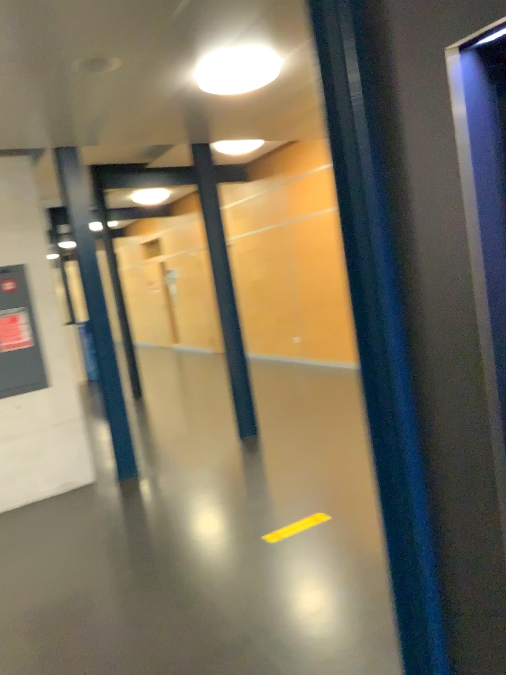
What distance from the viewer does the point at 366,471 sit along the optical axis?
12.5 feet

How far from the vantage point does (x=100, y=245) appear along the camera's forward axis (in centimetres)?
430

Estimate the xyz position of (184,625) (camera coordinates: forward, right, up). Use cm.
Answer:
(243, -29, -127)

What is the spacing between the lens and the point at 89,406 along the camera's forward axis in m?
4.54

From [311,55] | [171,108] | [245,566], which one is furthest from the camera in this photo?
[171,108]

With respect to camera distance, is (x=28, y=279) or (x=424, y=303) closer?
(x=424, y=303)

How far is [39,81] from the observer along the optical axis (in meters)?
2.84

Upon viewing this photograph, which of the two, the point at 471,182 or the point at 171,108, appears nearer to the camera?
the point at 471,182

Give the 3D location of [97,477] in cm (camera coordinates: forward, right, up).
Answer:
(449, -123, -117)

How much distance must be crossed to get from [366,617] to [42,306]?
317 cm

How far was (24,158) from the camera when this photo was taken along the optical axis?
165 inches

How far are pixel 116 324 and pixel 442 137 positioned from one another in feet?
11.2

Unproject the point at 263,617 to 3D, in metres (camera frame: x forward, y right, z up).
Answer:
(2.39, 0.05, -1.22)

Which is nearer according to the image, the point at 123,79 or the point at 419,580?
the point at 419,580

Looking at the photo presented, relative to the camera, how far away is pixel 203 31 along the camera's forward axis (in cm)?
254

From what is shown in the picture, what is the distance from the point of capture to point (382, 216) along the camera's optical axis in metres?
1.53

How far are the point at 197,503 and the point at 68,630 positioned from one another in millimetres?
1280

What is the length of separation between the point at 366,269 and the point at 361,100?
0.45 metres

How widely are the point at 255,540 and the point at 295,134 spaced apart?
10.8 feet

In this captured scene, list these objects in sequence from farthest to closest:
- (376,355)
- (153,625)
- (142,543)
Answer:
(142,543) → (153,625) → (376,355)

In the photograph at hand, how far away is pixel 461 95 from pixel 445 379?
0.68m

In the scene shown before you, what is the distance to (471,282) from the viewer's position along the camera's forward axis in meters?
1.32

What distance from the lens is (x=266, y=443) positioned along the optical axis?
479cm
